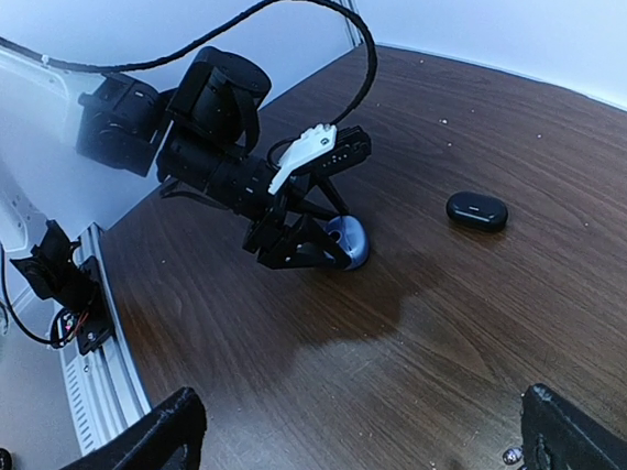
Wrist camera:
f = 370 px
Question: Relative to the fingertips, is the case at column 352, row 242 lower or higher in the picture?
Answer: Higher.

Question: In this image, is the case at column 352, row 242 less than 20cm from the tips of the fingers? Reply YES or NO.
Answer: NO.

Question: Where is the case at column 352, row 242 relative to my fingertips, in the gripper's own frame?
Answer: Left 0.8cm, down 9.2cm and forward 27.9cm.

